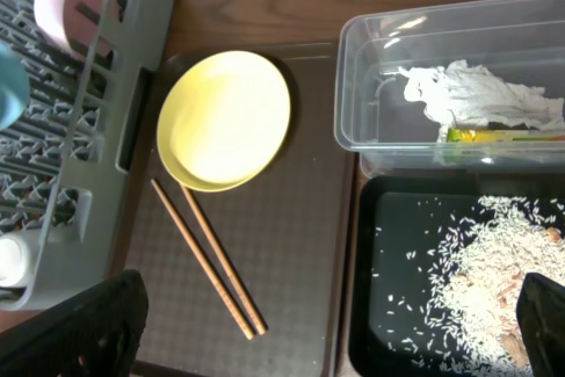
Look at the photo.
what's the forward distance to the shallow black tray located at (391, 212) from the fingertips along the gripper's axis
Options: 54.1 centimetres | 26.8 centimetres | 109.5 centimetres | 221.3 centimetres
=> 26.8 centimetres
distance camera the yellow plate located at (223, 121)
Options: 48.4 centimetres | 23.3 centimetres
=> 48.4 centimetres
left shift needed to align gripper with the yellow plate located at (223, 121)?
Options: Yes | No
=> Yes
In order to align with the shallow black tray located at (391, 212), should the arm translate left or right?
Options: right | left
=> right
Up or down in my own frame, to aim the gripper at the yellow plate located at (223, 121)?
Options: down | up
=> down
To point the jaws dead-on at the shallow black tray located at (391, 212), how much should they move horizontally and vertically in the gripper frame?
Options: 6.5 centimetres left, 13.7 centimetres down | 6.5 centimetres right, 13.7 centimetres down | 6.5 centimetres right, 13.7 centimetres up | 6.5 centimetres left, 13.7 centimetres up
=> 6.5 centimetres right, 13.7 centimetres down
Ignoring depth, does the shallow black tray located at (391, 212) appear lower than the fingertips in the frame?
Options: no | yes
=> no
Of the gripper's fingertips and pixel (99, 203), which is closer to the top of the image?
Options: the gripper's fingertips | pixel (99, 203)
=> pixel (99, 203)
